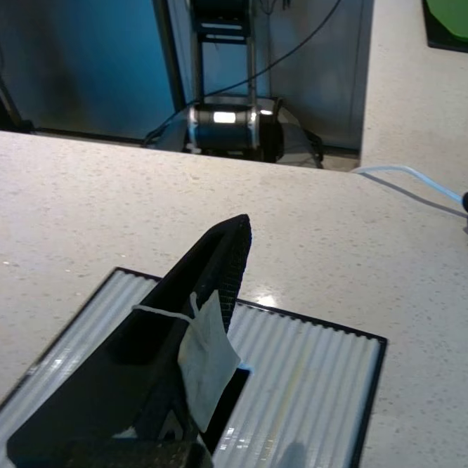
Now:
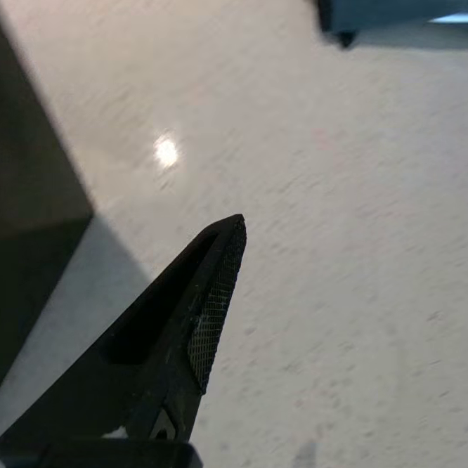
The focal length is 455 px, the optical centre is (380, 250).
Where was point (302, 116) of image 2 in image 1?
out of view
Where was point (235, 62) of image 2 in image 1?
[427, 310]
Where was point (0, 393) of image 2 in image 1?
out of view
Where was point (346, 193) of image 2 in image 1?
out of view
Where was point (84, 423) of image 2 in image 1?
on the gripper
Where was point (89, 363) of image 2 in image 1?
on the gripper
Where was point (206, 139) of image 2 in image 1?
[418, 384]
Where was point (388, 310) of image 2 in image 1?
out of view
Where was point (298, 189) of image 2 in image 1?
out of view
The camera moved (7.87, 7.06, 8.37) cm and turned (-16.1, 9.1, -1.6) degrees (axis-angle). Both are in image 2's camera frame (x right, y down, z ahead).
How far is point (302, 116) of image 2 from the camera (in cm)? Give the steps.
Same point in image 1: out of view, so can't triangulate
Estimated depth ≈ 30.8 cm
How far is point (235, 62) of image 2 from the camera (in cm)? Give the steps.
Same point in image 1: (427, 310)
Lens distortion: small
With the camera's turn undone = (427, 310) rotated by (16.1, -9.1, 1.6) degrees = (354, 181)
Shift in x = 354 - 235 = 119 px
Pixels from centre = 354 - 380 = -26 px
Depth = (focal length · move right - pixels from centre · move ahead) / shift = (455 · 7.87 - (-26) · 8.37) / 119 = (3580.85 - (-217.62)) / 119 = 3798.47 / 119 = 31.9 cm
